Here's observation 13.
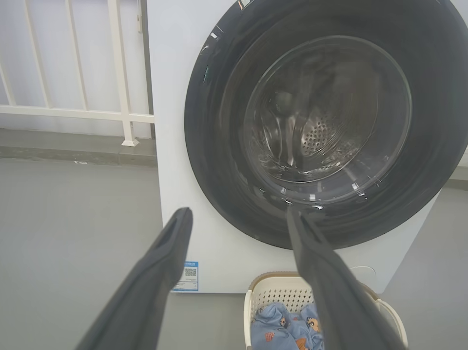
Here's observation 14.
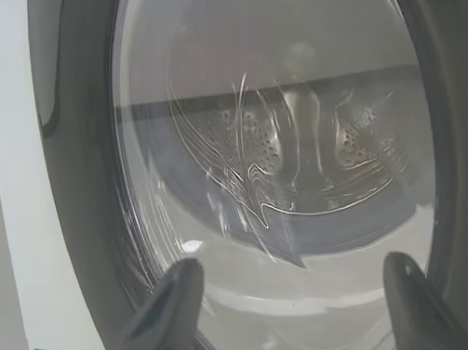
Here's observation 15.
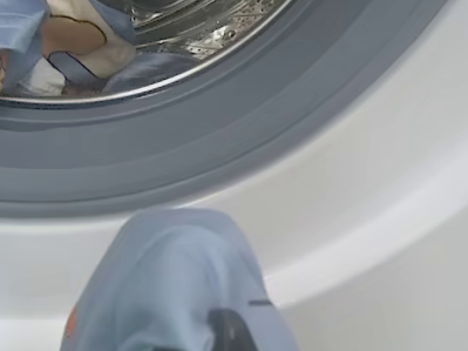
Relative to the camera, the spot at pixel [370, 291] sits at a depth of 0.31 metres.
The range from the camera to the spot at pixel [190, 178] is 0.26 metres.
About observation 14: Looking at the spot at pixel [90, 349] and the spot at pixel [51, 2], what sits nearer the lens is the spot at pixel [51, 2].
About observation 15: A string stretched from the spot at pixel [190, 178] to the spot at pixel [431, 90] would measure 0.11 metres.
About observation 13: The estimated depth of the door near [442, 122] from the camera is 0.37 metres.
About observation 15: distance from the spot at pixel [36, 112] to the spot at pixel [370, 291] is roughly 0.20 metres
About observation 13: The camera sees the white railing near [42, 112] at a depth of 1.28 metres.
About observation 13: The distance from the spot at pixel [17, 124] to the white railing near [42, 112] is 0.29 metres.
